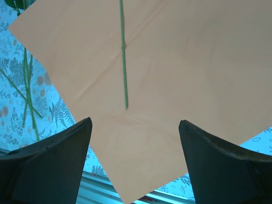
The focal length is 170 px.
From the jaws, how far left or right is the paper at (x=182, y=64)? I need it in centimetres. 8.5 centimetres to the right
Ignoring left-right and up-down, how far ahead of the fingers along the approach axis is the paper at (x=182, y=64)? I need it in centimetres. 16.9 centimetres
